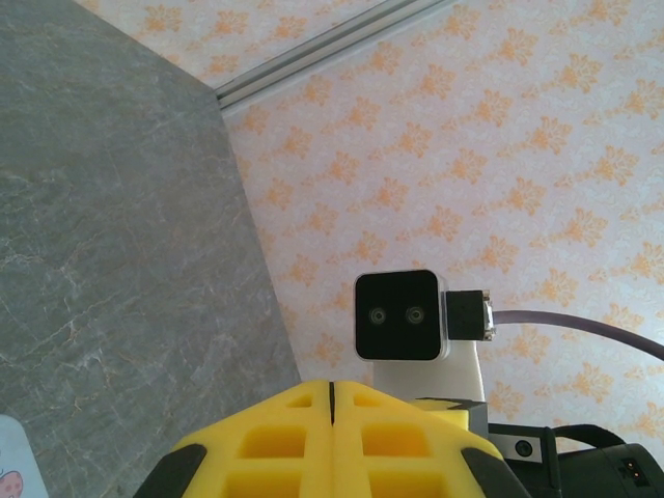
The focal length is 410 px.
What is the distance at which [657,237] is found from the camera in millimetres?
550

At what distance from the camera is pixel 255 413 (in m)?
0.074

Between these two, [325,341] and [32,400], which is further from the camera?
[325,341]

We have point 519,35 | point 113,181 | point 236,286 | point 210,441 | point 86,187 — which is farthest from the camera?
point 519,35

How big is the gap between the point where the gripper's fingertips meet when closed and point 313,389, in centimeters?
1.1

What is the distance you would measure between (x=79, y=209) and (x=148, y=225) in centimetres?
8.2

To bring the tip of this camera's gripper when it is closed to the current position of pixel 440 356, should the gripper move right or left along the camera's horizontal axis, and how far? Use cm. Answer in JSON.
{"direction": "right", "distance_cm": 4.8}

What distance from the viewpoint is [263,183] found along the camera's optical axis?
732 mm

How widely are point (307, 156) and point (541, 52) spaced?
385 mm

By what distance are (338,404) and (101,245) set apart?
1.160 ft

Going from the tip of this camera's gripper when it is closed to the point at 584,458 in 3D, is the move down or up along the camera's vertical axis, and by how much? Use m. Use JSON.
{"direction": "down", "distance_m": 0.069}

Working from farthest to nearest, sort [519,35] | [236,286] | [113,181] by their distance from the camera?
1. [519,35]
2. [236,286]
3. [113,181]

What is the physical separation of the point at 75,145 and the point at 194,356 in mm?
236

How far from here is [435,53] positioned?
2.082 ft

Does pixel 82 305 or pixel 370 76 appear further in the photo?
pixel 370 76

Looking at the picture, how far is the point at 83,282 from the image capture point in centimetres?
33.5

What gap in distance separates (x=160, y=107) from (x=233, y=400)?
0.376 meters

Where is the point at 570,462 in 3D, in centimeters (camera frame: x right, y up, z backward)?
(12.1, -10.6, -20.2)

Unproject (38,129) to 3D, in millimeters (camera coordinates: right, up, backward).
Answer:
(-244, 102, -342)

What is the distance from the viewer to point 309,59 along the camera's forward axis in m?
0.674

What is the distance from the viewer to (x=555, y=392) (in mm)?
595

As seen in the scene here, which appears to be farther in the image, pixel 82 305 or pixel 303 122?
pixel 303 122

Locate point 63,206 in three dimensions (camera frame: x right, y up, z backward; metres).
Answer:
(-0.222, 0.036, -0.341)

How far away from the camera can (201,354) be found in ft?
1.457

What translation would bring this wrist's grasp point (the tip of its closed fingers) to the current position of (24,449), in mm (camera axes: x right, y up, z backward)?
(-144, -60, -98)

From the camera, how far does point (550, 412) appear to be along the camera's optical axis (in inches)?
23.52

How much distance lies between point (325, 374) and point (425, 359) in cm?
54.3
